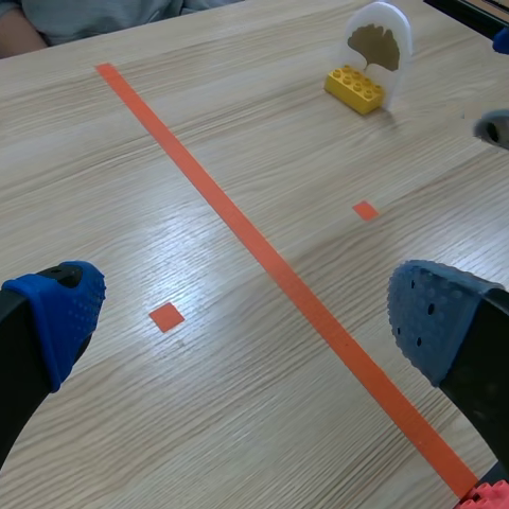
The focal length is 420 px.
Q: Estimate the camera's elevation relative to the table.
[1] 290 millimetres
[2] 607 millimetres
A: [1]
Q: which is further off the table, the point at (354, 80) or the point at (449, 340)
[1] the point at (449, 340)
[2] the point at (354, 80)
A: [1]
